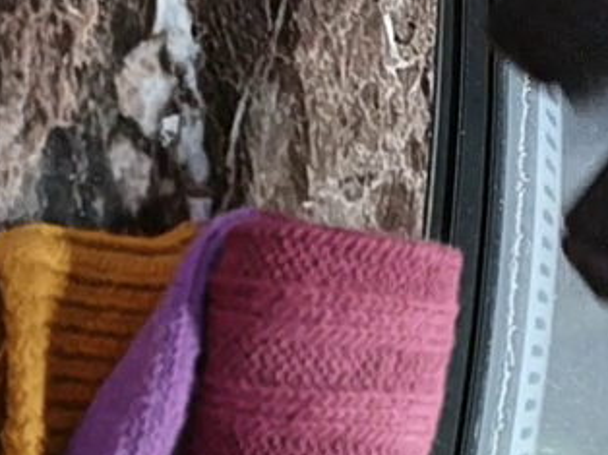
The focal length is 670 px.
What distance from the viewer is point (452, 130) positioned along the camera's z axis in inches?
7.55

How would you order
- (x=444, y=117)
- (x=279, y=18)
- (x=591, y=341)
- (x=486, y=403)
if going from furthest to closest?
(x=591, y=341), (x=486, y=403), (x=444, y=117), (x=279, y=18)

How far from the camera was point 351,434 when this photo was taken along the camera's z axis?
76 mm

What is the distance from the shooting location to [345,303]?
78 mm

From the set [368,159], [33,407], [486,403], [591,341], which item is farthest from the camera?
[591,341]

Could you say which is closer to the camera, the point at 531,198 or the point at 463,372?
the point at 463,372

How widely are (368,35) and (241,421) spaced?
0.108m

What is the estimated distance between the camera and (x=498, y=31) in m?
0.065

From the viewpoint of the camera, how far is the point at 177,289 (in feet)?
0.251

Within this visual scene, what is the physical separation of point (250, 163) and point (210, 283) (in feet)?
0.148

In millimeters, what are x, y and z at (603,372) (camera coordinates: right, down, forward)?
(187, 88, 380)

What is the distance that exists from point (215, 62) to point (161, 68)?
13 mm

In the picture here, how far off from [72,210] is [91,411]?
2.9 cm

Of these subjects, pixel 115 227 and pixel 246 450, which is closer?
pixel 246 450

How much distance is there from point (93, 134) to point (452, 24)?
13.6cm

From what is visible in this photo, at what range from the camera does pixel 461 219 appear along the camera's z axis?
195 mm

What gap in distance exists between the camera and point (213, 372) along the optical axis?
7.4 centimetres

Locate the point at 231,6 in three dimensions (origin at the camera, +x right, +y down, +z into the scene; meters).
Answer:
(-0.013, -0.040, 0.114)

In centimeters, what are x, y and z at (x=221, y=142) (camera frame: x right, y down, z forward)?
(-1.4, -1.5, 11.2)

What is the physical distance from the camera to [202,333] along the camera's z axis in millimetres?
76

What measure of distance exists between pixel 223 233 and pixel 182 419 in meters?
0.023

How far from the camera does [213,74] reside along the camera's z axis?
0.111 meters

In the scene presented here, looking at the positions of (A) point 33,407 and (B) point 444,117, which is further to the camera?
(B) point 444,117
